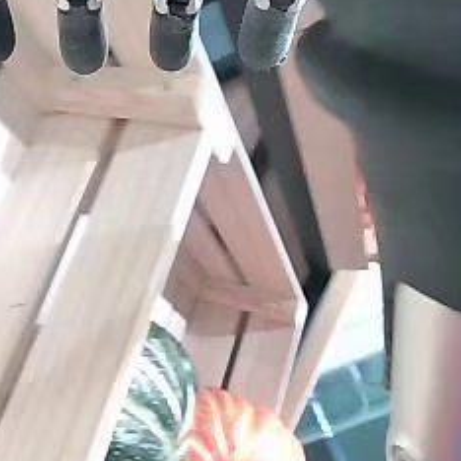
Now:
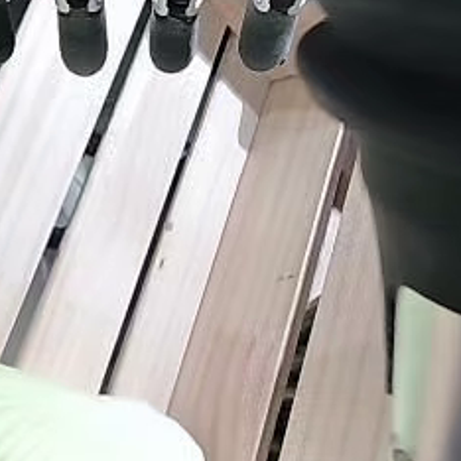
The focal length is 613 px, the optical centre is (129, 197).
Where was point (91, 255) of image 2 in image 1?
out of view
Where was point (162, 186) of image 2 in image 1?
out of view
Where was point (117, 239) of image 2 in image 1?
out of view
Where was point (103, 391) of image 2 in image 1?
out of view
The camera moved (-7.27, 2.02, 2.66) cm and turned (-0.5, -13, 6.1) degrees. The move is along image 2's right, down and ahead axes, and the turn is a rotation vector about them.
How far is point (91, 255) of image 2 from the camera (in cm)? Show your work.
Match in image 1: out of view, so can't triangulate
Estimated depth ≈ 34.6 cm
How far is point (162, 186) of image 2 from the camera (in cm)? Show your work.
Match in image 1: out of view, so can't triangulate
Estimated depth ≈ 38.7 cm
